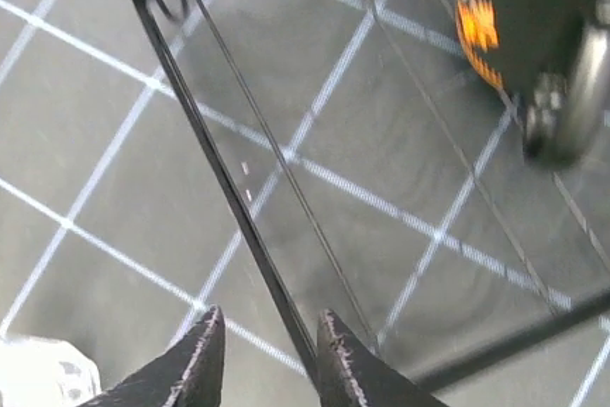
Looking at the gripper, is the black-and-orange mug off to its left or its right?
Right.

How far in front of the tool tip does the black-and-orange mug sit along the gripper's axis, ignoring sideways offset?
Around 13.1 cm.

